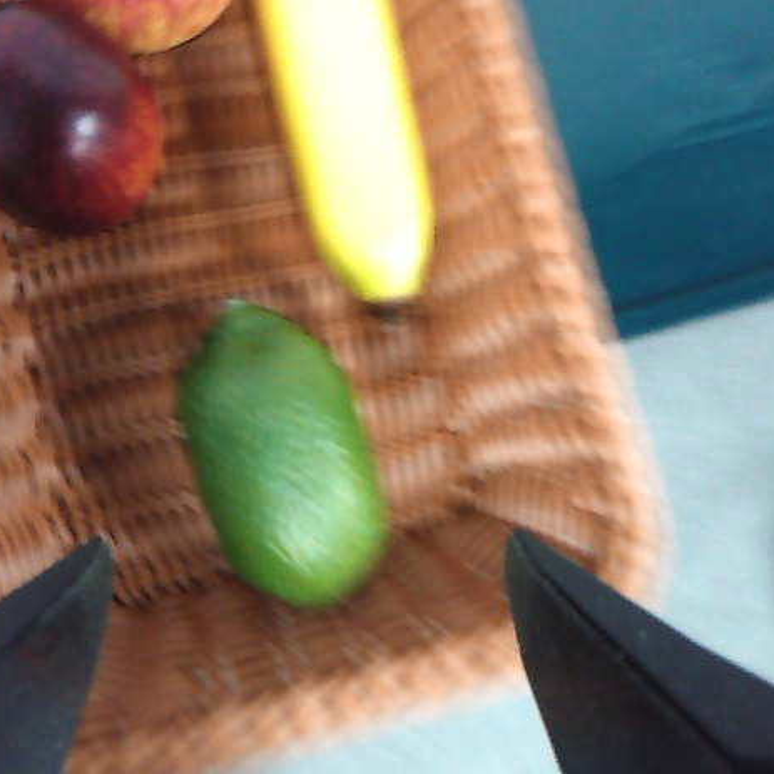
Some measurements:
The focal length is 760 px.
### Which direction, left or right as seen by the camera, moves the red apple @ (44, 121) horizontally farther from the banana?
left

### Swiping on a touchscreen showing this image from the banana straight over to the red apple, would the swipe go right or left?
left

